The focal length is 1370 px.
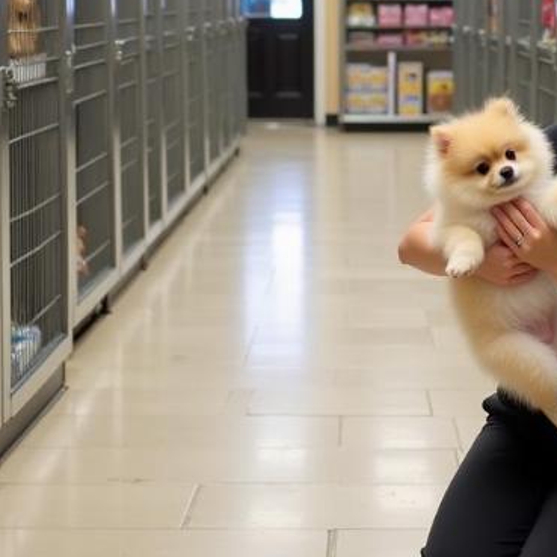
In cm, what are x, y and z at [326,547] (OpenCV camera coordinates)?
(11, 58, 302)

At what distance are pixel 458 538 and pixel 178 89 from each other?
204 inches

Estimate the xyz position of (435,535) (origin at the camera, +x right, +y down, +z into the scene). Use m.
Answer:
(0.31, 0.50, 2.69)

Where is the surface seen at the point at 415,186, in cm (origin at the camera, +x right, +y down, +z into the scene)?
(91, -61, 901)

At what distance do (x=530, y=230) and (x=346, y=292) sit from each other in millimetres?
3351

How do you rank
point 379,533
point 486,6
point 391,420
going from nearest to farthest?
point 379,533, point 391,420, point 486,6

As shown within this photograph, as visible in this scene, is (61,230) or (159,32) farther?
(159,32)

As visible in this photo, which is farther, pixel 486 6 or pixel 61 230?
pixel 486 6

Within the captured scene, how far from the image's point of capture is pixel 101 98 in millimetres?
5191

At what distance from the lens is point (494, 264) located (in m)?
2.47

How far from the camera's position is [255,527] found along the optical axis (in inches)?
124

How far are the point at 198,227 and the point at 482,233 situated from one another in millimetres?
5075

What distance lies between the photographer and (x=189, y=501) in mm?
3307

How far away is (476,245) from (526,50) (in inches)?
176

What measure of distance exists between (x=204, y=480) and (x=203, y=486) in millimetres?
43

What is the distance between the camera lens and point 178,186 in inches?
302

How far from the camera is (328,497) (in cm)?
333

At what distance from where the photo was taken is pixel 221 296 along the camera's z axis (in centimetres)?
566

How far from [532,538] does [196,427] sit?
4.83 feet

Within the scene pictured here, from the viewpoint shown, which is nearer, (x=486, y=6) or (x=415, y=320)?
(x=415, y=320)

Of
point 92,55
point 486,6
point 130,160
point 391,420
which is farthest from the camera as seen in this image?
point 486,6

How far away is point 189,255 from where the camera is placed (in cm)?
661

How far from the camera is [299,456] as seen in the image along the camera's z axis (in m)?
3.63
